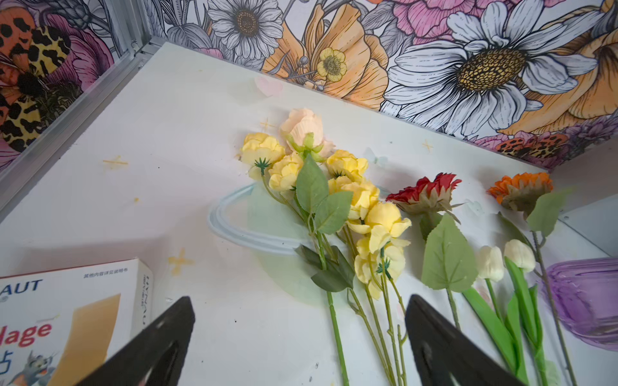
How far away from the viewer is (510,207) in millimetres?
389

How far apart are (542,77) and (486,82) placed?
0.09 metres

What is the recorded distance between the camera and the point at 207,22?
0.37 metres

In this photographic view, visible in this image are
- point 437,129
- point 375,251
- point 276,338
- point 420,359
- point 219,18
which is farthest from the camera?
point 437,129

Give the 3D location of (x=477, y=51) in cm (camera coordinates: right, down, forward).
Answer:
(30.1, -21.7, 37.1)

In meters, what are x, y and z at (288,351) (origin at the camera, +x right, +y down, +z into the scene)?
(-0.013, 0.141, 0.198)

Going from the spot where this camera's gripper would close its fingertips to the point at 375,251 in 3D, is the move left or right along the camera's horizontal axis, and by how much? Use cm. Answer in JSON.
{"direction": "right", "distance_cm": 7.6}

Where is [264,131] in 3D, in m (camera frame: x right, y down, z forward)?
(-0.058, -0.080, 0.330)

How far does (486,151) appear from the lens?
0.48 metres

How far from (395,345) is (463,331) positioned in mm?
110

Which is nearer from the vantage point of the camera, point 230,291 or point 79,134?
point 230,291

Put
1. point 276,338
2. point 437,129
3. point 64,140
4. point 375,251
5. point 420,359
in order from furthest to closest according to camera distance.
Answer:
point 437,129 → point 64,140 → point 375,251 → point 276,338 → point 420,359

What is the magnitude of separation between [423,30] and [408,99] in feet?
0.40

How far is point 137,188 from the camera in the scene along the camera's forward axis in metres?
0.23

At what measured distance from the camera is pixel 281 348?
0.20m

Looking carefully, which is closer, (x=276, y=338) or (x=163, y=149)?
(x=276, y=338)

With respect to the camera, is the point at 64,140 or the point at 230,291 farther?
the point at 64,140

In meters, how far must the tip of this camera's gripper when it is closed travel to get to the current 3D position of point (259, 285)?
0.14

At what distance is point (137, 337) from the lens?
0.07 metres

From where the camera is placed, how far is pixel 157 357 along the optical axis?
0.07 meters

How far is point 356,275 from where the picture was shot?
245 mm

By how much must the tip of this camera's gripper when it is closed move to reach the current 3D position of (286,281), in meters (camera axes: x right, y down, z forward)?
(-0.017, 0.043, 0.133)

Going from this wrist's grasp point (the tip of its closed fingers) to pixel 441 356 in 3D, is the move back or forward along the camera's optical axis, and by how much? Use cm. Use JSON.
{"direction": "back", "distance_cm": 2.1}

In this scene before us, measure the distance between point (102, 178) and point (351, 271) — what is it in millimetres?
284

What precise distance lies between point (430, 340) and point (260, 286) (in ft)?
0.56

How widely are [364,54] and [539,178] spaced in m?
0.35

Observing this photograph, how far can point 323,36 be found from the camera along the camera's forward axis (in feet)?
1.21
